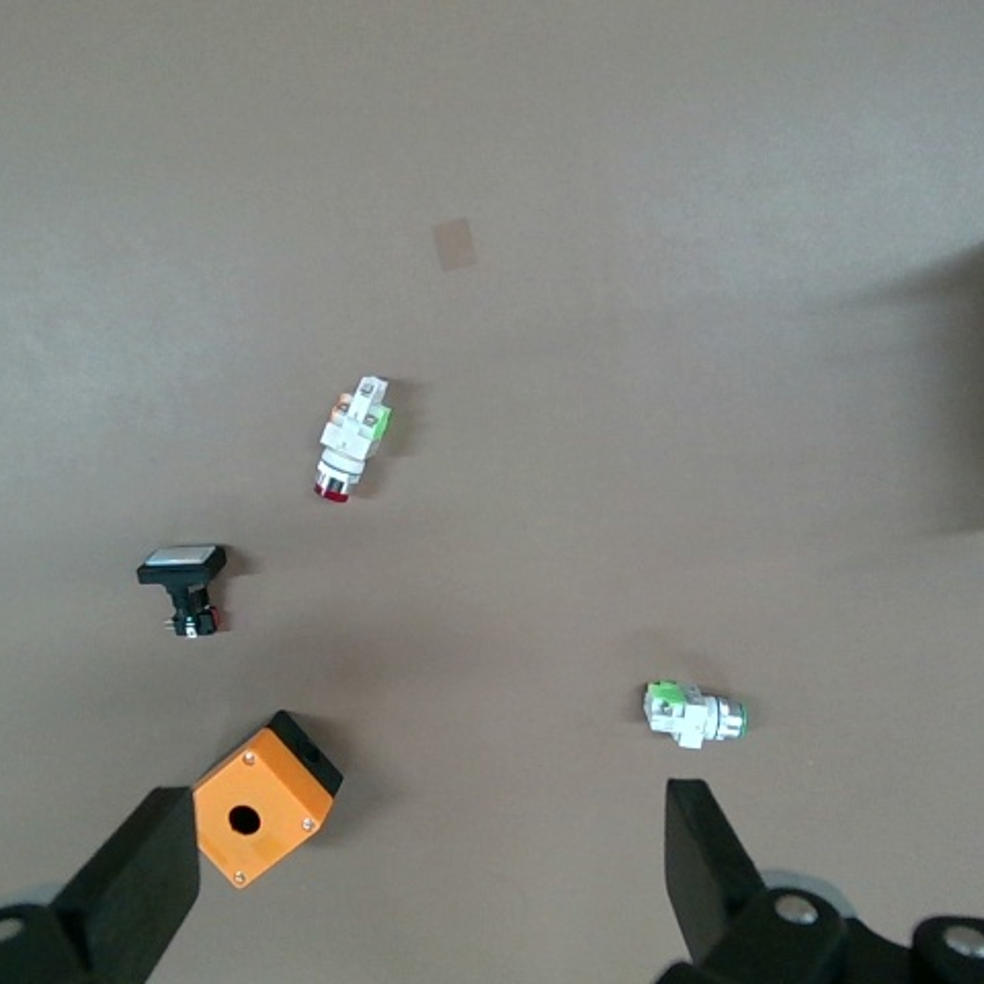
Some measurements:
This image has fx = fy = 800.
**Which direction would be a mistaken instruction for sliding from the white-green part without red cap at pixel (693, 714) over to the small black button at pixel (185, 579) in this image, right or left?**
right

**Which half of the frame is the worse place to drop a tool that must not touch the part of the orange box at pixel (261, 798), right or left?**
left

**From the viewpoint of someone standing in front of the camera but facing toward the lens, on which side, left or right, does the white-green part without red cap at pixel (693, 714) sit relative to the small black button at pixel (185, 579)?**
left

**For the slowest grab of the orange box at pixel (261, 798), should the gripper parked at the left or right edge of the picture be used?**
right

